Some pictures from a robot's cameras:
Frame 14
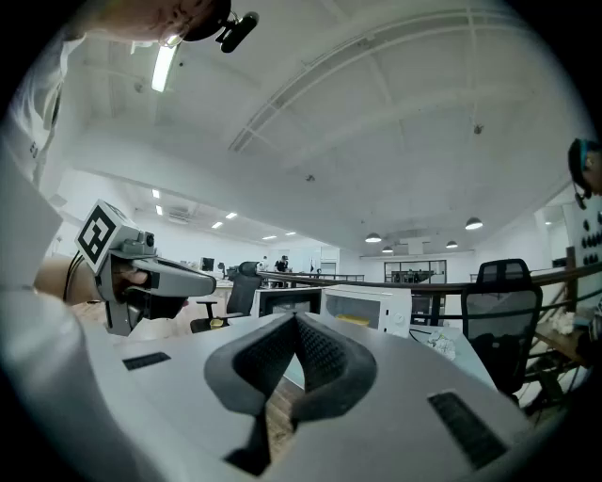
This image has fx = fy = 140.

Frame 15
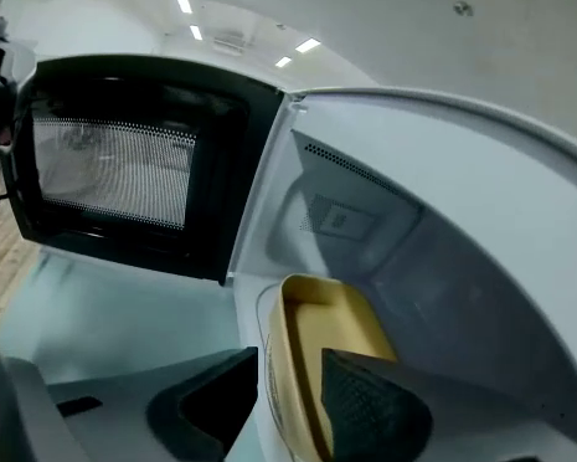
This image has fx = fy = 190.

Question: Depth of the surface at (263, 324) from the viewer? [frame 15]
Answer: 0.6 feet

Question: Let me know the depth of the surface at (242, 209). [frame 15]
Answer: 0.7 feet

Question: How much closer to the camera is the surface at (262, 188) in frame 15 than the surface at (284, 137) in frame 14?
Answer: 6.9 feet

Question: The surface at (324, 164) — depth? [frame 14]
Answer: 9.6 feet

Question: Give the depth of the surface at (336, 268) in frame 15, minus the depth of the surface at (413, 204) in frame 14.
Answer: -11.2 feet

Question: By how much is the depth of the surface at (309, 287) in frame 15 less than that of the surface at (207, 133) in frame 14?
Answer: 5.8 feet

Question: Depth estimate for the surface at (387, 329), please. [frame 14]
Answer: 1.5 feet

